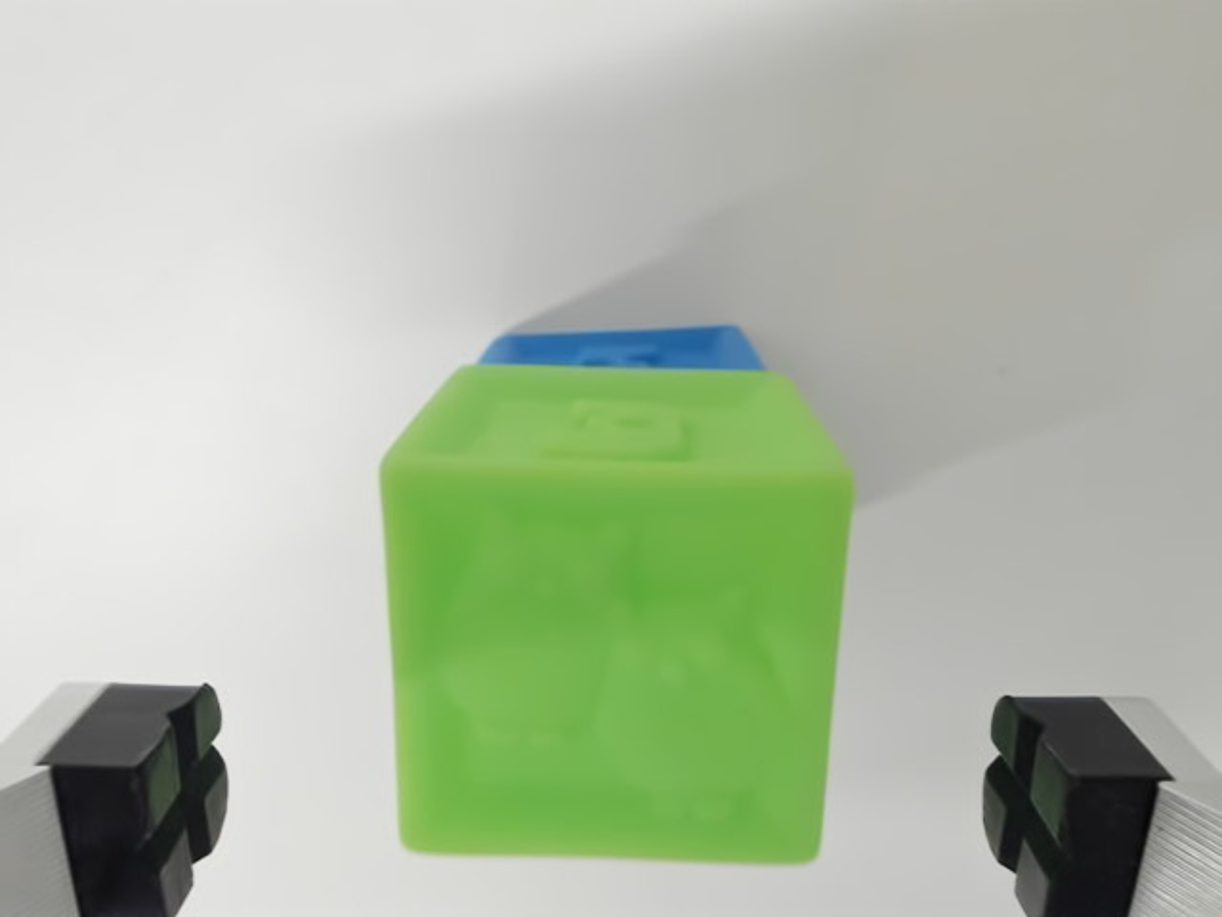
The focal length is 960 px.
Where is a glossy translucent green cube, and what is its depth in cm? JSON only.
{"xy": [617, 539], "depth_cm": 11.4}
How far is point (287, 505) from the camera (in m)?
0.22
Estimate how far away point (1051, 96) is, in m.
0.19
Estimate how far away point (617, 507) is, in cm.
11.3
